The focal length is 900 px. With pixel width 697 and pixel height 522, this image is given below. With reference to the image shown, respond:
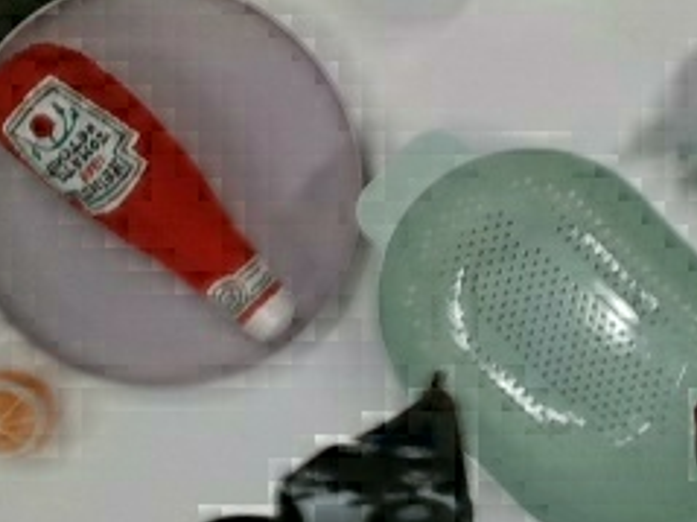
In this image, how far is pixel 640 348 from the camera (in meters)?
0.512

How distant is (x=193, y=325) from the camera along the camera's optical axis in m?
0.576

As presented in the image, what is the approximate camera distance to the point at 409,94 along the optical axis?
0.582 meters

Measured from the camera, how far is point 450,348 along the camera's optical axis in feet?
1.709

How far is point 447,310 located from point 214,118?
195 millimetres

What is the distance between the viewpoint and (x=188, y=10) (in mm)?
578

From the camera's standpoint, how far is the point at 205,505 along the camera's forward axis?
1.905 ft

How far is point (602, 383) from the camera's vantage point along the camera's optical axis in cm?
51.4

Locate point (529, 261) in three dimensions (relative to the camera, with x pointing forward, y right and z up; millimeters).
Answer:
(519, 105, 0)

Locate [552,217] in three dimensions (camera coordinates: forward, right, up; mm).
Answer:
(515, 118, 25)

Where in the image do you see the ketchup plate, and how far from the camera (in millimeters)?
[91,316], 576 millimeters

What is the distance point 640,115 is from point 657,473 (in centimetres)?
22.8

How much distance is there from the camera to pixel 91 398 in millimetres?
587

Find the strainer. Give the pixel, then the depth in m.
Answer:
(581, 345), 0.515 m

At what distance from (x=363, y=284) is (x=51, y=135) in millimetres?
204

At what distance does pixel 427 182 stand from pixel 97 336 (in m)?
0.228
